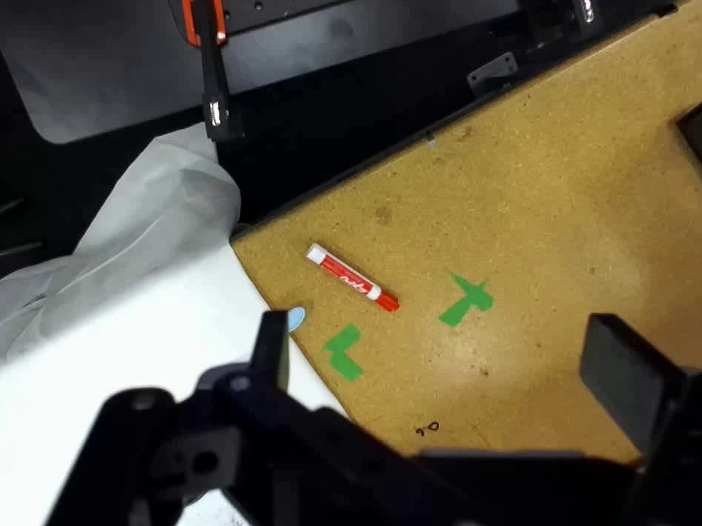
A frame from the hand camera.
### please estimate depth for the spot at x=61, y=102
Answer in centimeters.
44.0 centimetres

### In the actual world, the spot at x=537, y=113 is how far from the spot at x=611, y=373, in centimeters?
47.3 centimetres

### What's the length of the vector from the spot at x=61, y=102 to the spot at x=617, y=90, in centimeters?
52.5 centimetres

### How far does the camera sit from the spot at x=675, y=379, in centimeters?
12.7 centimetres

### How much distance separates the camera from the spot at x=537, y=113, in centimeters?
56.6 centimetres

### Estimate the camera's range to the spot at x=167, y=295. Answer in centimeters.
59.1 centimetres

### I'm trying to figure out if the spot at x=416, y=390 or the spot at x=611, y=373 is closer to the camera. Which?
The spot at x=611, y=373

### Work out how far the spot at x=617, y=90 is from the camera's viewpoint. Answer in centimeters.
56.4 centimetres

